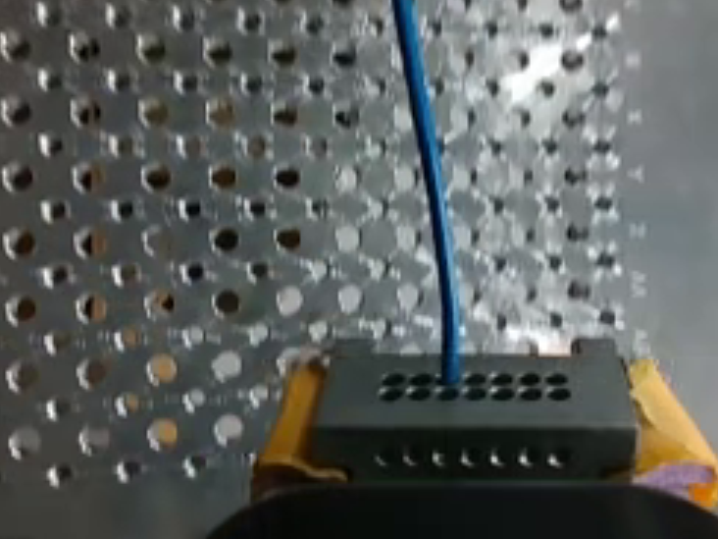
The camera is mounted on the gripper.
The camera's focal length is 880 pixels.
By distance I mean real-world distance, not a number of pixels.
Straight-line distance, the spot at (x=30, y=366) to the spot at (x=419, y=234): 13 cm.
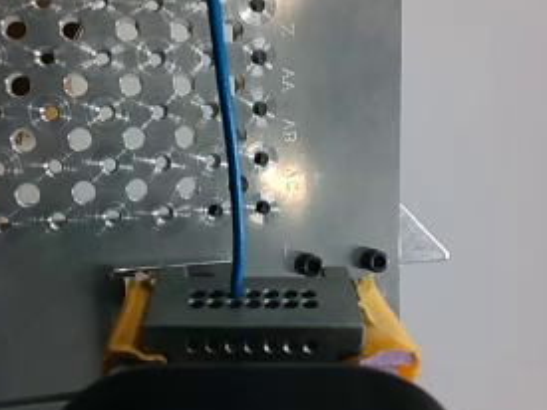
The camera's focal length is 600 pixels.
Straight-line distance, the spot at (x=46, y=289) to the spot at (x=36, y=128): 6 cm.
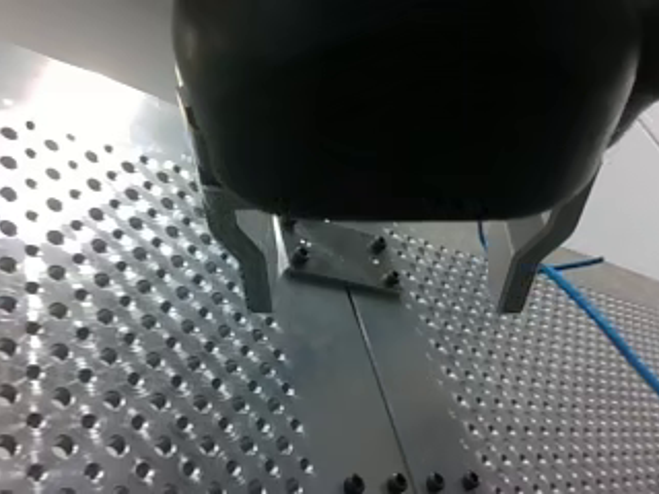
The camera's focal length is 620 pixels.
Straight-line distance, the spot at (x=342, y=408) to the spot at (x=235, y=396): 7 cm.
